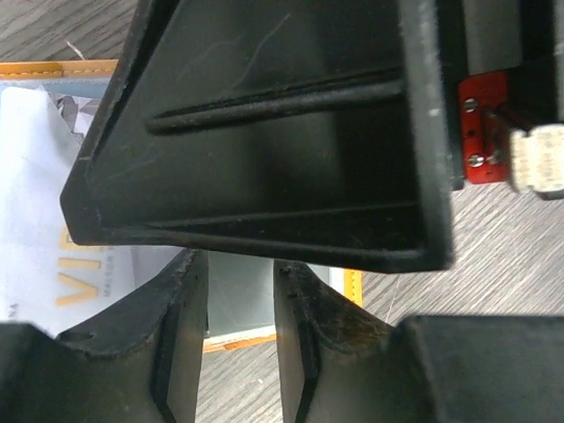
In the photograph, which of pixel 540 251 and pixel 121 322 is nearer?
pixel 121 322

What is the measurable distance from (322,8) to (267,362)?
0.470 ft

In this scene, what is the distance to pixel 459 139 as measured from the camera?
8.2 centimetres

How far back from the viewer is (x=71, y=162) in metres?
0.125

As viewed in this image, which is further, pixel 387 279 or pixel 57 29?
pixel 387 279

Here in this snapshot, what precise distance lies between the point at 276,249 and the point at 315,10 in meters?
0.037

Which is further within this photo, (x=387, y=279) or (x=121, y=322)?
(x=387, y=279)

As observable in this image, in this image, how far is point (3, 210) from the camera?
120mm

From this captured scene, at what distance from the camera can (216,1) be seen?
7.1 centimetres

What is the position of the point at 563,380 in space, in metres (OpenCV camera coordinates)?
(0.020, 0.012, 0.033)

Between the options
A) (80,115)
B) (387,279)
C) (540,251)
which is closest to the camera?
(80,115)

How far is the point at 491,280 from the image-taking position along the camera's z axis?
0.220 meters

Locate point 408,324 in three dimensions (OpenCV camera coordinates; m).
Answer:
(0.010, 0.009, 0.037)

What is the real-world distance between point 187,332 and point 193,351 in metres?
0.014

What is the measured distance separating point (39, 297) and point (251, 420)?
98 mm

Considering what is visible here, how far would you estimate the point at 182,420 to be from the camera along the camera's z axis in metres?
0.093

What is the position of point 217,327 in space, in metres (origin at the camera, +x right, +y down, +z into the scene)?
(-0.023, 0.040, 0.156)

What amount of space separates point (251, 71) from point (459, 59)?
0.035 metres

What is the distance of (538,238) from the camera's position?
0.228 meters

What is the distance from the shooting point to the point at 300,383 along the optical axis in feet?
0.252

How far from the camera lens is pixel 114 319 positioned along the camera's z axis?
0.083 m

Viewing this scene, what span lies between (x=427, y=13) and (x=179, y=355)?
7.2 centimetres

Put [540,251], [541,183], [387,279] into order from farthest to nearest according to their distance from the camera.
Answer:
[540,251] → [387,279] → [541,183]
